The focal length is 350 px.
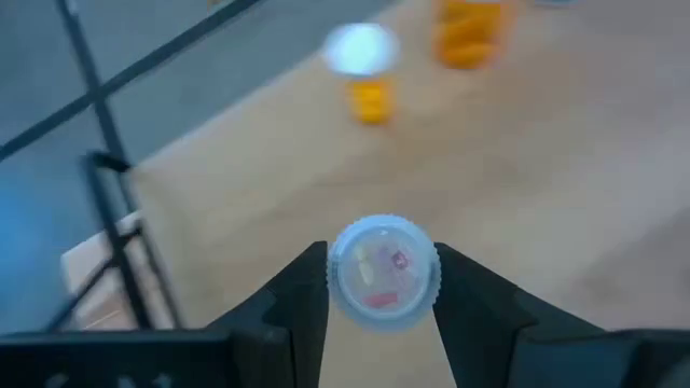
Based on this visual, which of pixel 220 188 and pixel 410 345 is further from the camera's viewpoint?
pixel 220 188

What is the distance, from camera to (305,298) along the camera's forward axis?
71 mm

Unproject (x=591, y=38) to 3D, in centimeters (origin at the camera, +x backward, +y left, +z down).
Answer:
(-20.0, -14.1, -9.2)

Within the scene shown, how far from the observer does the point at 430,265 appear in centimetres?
9.5

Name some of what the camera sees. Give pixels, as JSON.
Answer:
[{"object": "clear bottle", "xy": [383, 271]}]

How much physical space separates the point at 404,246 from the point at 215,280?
0.152m

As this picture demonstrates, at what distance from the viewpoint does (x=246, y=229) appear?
0.212 m

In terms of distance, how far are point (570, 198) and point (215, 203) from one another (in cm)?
20.5

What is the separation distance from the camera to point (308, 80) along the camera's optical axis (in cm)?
22.5

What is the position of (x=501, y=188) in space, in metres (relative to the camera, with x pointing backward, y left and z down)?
(-0.191, -0.084, -0.005)

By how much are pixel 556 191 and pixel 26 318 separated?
6.014ft

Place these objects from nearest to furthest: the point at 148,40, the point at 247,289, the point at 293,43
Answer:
the point at 247,289, the point at 293,43, the point at 148,40

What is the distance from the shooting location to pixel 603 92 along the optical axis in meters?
0.193

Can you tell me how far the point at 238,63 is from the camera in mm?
1415

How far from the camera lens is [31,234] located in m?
1.424

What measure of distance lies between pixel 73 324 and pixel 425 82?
1.418 ft

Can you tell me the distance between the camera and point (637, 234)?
17.5cm

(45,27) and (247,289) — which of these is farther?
(45,27)
